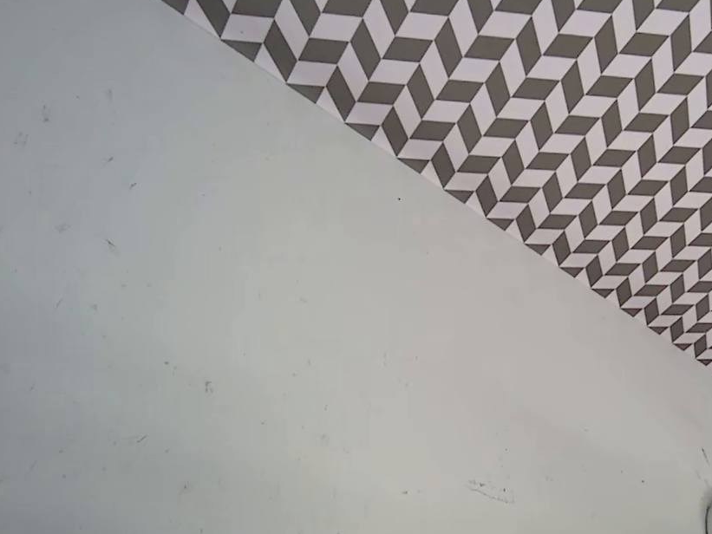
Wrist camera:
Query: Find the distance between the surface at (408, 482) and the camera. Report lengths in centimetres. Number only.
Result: 30.4
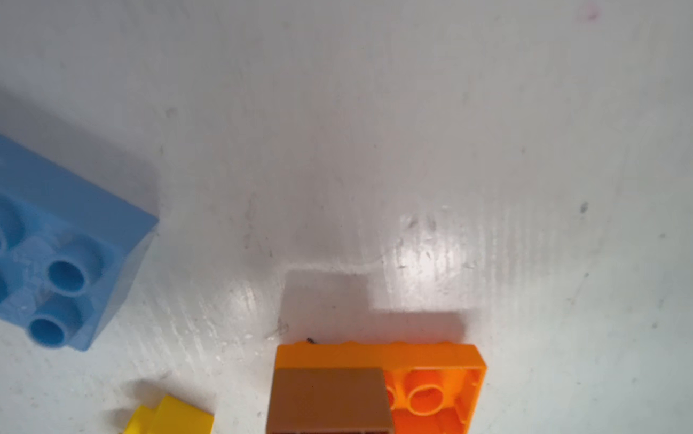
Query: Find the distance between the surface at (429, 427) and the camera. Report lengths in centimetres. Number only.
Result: 11.6
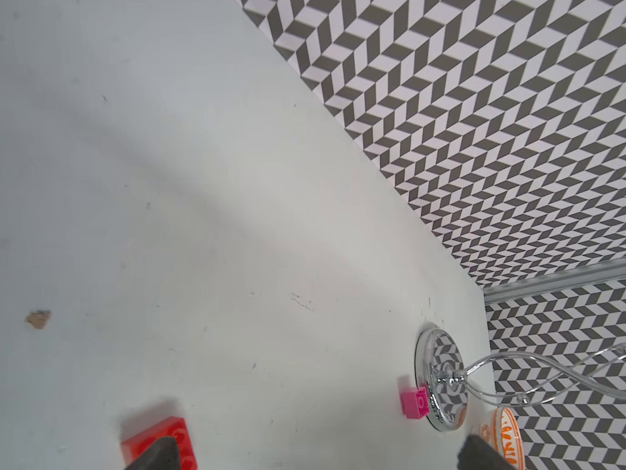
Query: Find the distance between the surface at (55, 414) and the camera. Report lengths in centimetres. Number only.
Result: 15.5
